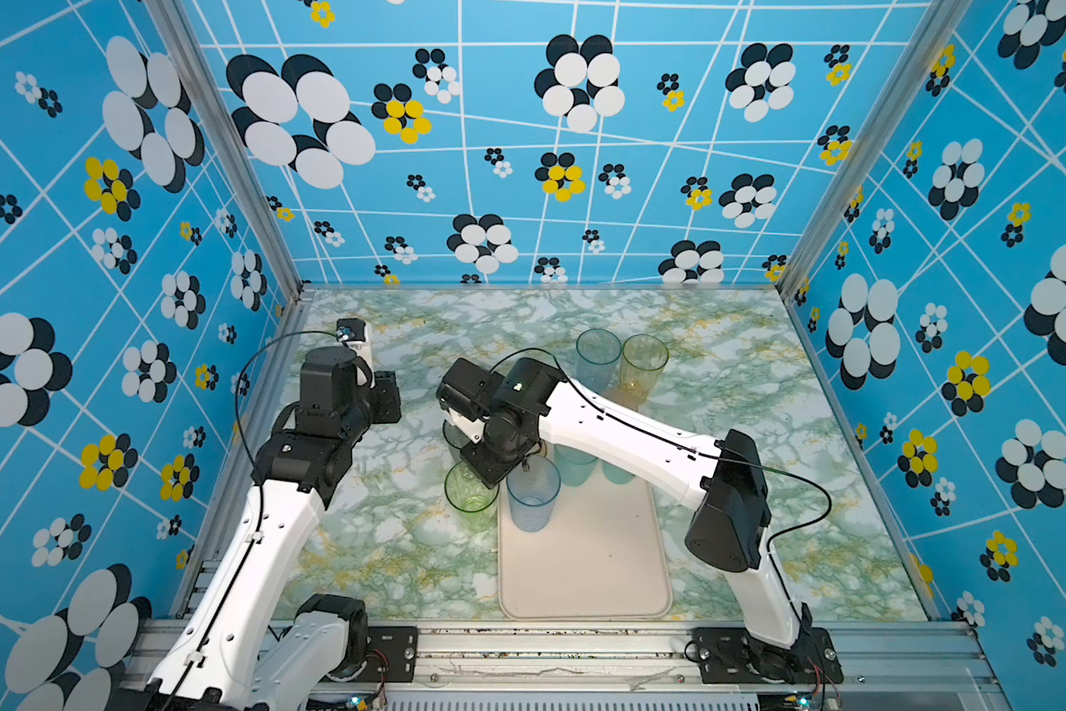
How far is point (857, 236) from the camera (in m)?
1.031
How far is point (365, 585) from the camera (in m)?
0.818
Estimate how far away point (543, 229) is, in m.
1.156
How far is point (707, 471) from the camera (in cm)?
49.2
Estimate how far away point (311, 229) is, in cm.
114.6
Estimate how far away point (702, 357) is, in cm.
110.1
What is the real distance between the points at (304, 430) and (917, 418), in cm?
98.3
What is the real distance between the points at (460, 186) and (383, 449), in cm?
54.8
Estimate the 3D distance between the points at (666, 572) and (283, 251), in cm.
102.3
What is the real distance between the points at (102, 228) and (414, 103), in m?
0.522
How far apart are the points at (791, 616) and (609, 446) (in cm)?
33.3
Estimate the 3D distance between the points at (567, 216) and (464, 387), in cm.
62.4
